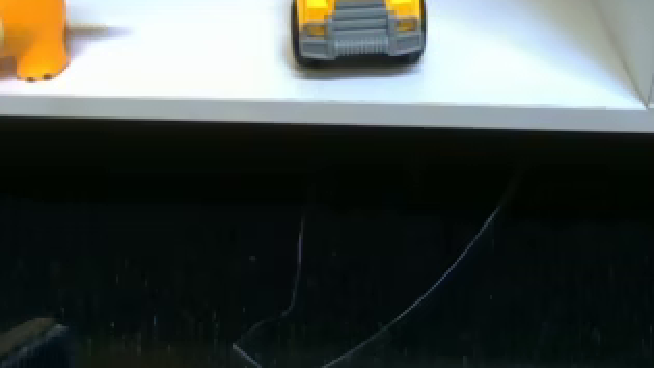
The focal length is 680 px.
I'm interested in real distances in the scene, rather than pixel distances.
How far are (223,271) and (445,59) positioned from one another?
15.4 centimetres

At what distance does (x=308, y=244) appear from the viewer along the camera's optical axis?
0.359 metres

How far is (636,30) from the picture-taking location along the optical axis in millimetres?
297

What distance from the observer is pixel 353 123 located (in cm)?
30.4

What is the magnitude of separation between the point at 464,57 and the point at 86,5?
0.784 ft

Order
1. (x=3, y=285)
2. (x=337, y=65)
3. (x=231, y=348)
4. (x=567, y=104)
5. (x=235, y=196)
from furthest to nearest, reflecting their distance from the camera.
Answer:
(x=235, y=196)
(x=3, y=285)
(x=337, y=65)
(x=231, y=348)
(x=567, y=104)

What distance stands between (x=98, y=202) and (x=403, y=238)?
0.181 m

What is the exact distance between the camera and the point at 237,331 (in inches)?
12.28

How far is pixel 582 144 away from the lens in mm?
424

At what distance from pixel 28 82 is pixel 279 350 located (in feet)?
0.580

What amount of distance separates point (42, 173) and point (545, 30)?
0.316 meters

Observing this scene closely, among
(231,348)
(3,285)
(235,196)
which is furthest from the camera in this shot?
(235,196)

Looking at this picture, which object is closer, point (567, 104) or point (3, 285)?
point (567, 104)

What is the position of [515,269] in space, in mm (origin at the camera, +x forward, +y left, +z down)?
(334, -95, 42)

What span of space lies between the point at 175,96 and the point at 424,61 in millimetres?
120

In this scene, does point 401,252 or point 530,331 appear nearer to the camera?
point 530,331

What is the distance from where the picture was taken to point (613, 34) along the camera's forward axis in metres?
0.337

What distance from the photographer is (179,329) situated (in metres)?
0.314

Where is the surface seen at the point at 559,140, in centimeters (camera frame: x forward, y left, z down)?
(43.0, -15.1, -2.8)

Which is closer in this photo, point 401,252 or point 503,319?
point 503,319

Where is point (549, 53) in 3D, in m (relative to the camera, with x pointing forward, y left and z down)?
(0.329, -0.111, -0.065)

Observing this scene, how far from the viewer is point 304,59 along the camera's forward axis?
307 millimetres

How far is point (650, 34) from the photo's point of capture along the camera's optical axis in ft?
0.911
